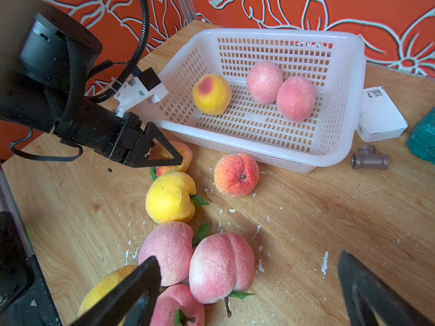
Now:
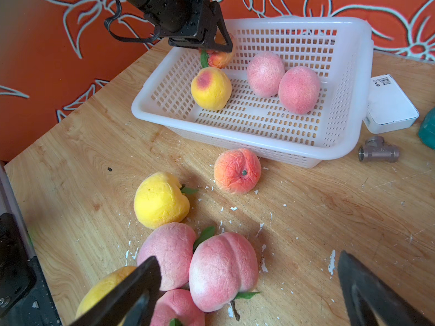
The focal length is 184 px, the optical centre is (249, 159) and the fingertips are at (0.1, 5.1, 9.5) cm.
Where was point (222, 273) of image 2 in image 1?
[220, 269]
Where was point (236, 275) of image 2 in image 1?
[233, 273]
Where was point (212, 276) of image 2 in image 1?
[210, 270]
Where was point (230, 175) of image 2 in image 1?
[230, 178]
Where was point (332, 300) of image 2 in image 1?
[324, 298]
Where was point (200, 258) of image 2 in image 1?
[202, 252]
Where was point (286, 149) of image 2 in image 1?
[284, 155]
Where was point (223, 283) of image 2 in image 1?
[220, 279]
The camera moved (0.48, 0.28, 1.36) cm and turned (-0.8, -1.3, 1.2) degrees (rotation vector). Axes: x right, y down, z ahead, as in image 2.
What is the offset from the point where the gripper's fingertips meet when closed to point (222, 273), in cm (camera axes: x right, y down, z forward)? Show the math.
Match in image 1: (220, 269)
Lens distortion: small
Without the rotation = (220, 269) rotated by (0.8, 1.3, -1.2) degrees = (227, 266)
Disparity in y = 266 - 273 = -7 px, too small to triangulate
Estimated depth: about 19.1 cm
Right of the camera: about -2.8 cm
Down from the camera: about 11.0 cm
From the fingertips = (right, down, depth) - fingertips = (-2.8, 11.0, 19.1) - (0.1, 5.1, 9.5) = (-2.9, 5.9, 9.6) cm
Is that point where the fingertips would close? no
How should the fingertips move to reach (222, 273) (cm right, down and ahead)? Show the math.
Match in image 1: (220, 269)
Lens distortion: small
Without the rotation = (220, 269) rotated by (0.8, 1.3, -1.2) degrees = (227, 266)
Disparity in y = 266 - 273 = -7 px, too small to triangulate
Estimated depth: about 19.0 cm
Right of the camera: about -2.8 cm
Down from the camera: about 10.9 cm
From the fingertips = (right, down, depth) - fingertips = (-2.8, 10.9, 19.0) - (0.1, 5.1, 9.5) = (-2.9, 5.8, 9.5) cm
Is that point where the fingertips would close? no
